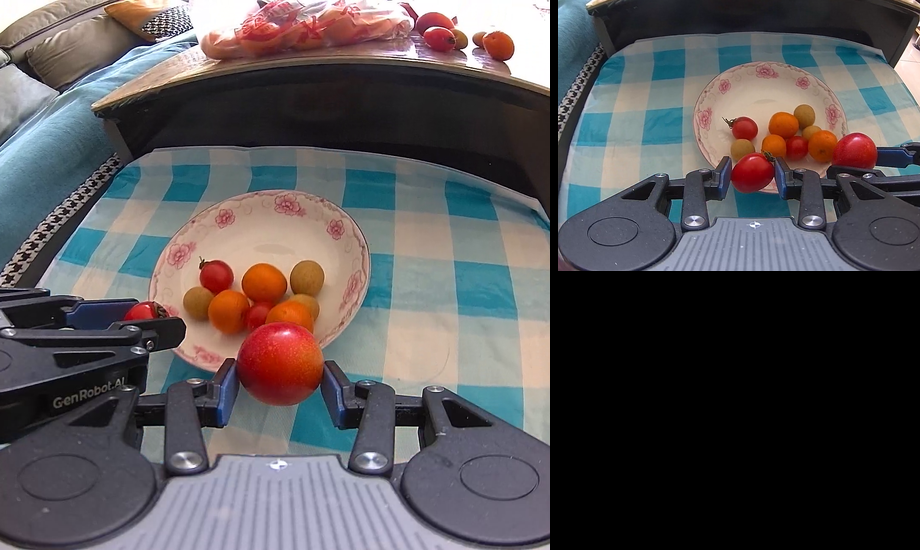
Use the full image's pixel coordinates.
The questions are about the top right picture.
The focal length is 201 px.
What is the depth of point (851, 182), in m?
0.088
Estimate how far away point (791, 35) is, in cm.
31.9
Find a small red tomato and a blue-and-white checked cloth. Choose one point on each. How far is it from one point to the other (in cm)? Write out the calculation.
Small red tomato: at (752, 172), depth ≈ 13.7 cm
Blue-and-white checked cloth: at (648, 119), depth ≈ 24.6 cm
Offset in the image plane ≈ 14.8 cm
Depth offset = 24.6 - 13.7 = 10.9 cm
Total distance = sqrt(offset in the image plane^2 + depth offset^2) = sqrt(14.8^2 + 10.9^2) = 18.4 cm
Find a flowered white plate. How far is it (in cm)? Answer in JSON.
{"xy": [763, 84], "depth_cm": 28.0}
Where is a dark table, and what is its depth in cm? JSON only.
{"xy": [755, 4], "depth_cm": 27.2}
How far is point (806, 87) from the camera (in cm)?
27.3
